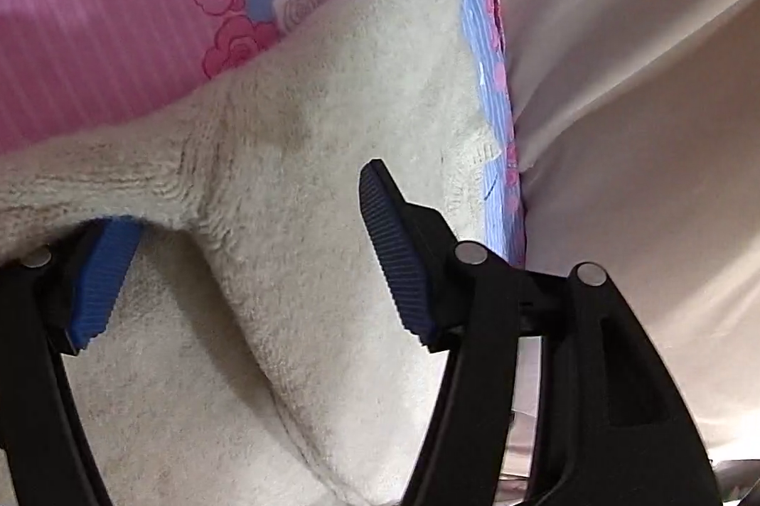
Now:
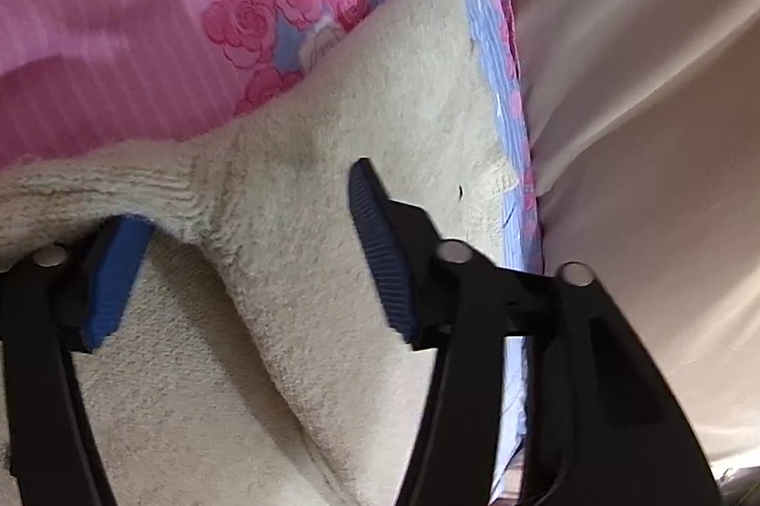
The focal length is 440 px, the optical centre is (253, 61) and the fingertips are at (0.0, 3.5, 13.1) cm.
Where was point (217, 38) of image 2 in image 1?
out of view
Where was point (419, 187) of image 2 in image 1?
[401, 163]
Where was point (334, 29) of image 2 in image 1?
out of view
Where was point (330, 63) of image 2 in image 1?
[319, 31]
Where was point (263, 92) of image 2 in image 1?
[233, 41]
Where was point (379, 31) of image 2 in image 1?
[371, 2]
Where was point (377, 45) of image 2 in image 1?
[369, 17]
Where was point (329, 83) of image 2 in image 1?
[319, 55]
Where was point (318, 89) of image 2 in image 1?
[309, 61]
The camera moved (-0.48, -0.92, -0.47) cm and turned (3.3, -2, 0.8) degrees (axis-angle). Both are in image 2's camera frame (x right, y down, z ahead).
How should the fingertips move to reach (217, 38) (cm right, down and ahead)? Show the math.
In image 1: out of view, so can't triangulate
Depth by eye ≈ 14.1 cm
Right of the camera = (x − centre x) × depth ÷ focal length = (217 − 253) × 14.1 ÷ 440 = -1.2 cm
Down from the camera = (y − centre y) × depth ÷ focal length = (38 − 61) × 14.1 ÷ 440 = -0.7 cm
Offset = (right, down, depth) − fingertips = (-1.2, -0.7, 14.1) − (0.0, 3.5, 13.1) = (-1.2, -4.2, 1.0) cm
Would closing now pinch that exact spot? no
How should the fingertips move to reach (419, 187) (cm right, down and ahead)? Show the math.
In image 1: (401, 163)
Lens distortion: too large to triangulate
Depth by eye ≈ 19.9 cm
Right of the camera ≈ 8.2 cm
Down from the camera ≈ 6.3 cm
Offset = (right, down, depth) − fingertips = (8.2, 6.3, 19.9) − (0.0, 3.5, 13.1) = (8.2, 2.8, 6.8) cm
Would closing now pinch that exact spot? no
